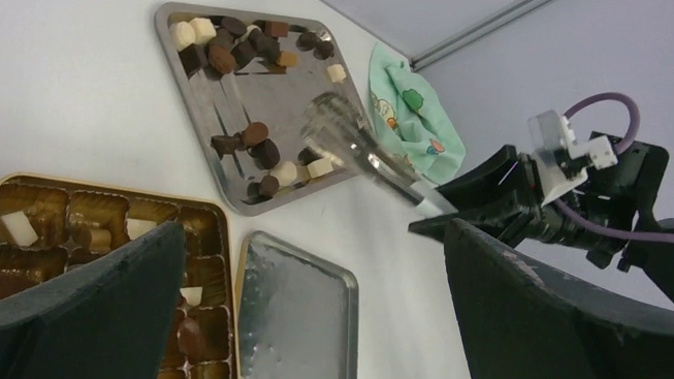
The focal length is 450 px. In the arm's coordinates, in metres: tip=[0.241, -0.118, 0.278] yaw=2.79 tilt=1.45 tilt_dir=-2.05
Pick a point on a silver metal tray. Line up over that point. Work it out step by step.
Silver metal tray: at (297, 289)
Spot straight below the gripper: (37, 331)
Error right in the picture ~ 0.252 m
Error up in the picture ~ 0.077 m
Picture right, in the arm's axes = (cos(yaw), sin(yaw)) = (cos(2.79), sin(2.79)) = (-0.939, 0.344)
Picture up, in the arm's axes = (-sin(yaw), cos(yaw)) = (-0.344, -0.939)
Move = error right * picture right + error up * picture up = 0.252 * (-0.939, 0.344) + 0.077 * (-0.344, -0.939) = (-0.263, 0.014) m
New position = tip + move = (0.241, -0.118) + (-0.263, 0.014) = (-0.022, -0.104) m
Distance to move = sqrt((-0.263)**2 + 0.014**2) = 0.263 m
Lined up before moving (within 0.02 m)? 0.263 >= 0.02, so no
